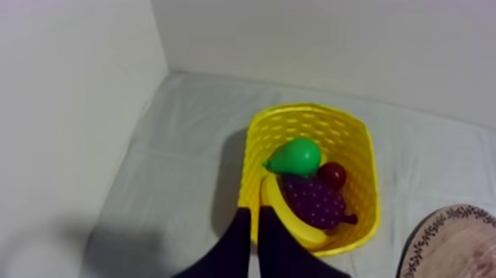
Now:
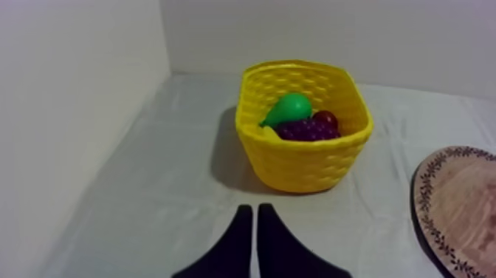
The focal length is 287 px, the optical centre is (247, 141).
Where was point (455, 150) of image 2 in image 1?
[456, 210]
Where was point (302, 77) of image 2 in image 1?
[316, 119]
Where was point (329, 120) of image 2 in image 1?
[337, 175]
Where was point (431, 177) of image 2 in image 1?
[424, 246]
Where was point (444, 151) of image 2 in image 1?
[445, 212]
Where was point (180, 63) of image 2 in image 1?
[177, 58]
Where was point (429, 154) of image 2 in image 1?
[430, 213]
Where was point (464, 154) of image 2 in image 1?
[464, 216]
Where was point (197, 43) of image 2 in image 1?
[196, 40]
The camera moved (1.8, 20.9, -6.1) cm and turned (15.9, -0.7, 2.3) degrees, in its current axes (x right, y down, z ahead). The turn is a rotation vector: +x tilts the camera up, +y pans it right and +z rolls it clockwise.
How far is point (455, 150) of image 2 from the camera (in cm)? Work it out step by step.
In image 1: (456, 210)
Lens distortion: too large to triangulate
Depth by eye ≈ 43.3 cm
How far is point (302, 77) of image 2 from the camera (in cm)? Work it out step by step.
In image 1: (316, 119)
Lens distortion: small
Without the rotation = (316, 119) rotated by (-15.9, 0.7, -2.3) degrees = (322, 197)
Shift in y = 197 - 77 = 120 px
Pixels from centre = 197 - 141 = 56 px
Depth = (focal length · move down - pixels from centre · move ahead) / shift = (287 · 20.9 - 56 · (-6.1)) / 120 = (5998.3 - (-341.6)) / 120 = 6339.9 / 120 = 52.8 cm
